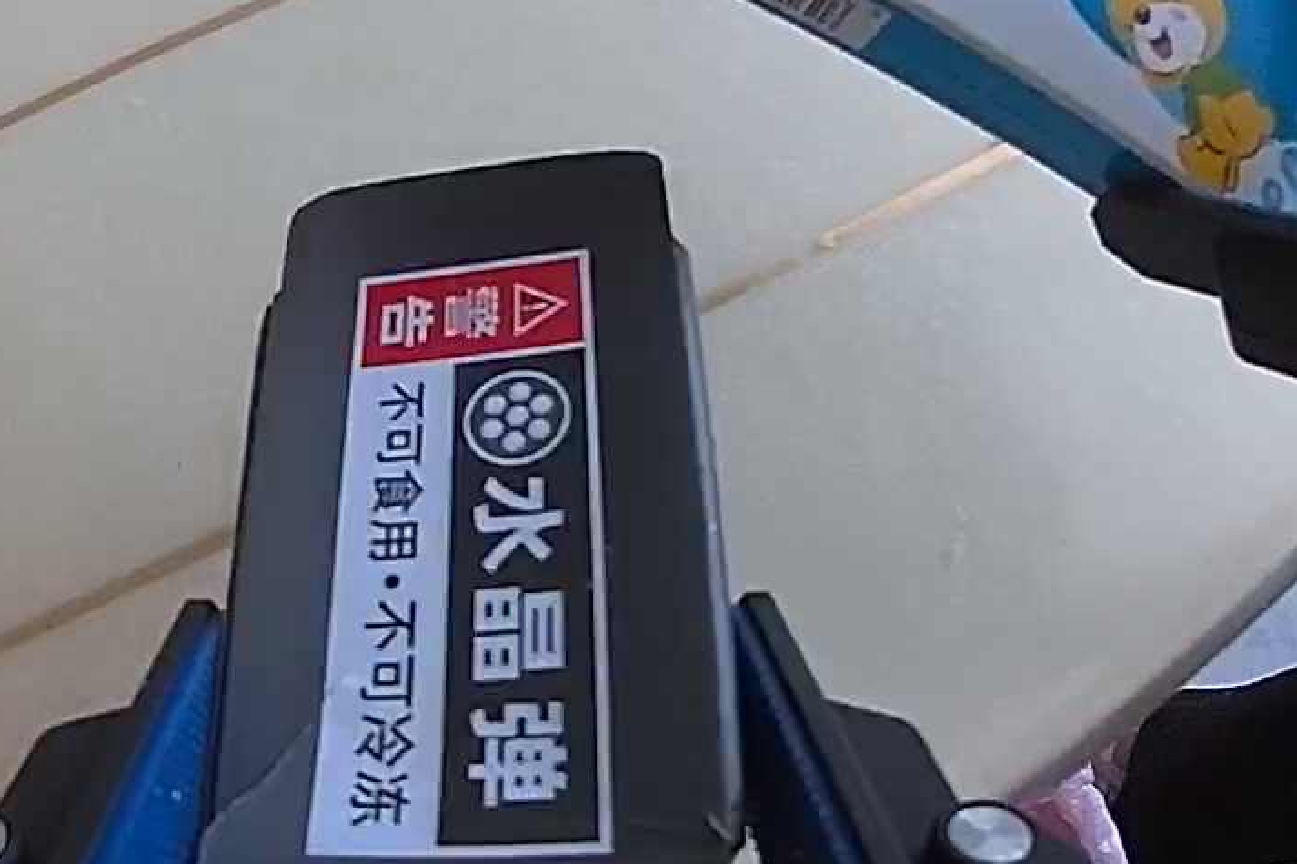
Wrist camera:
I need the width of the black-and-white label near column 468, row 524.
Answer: 27 mm
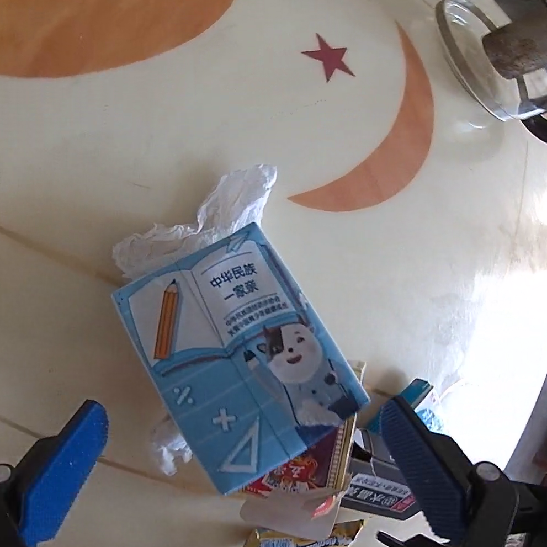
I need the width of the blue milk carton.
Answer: 61 mm
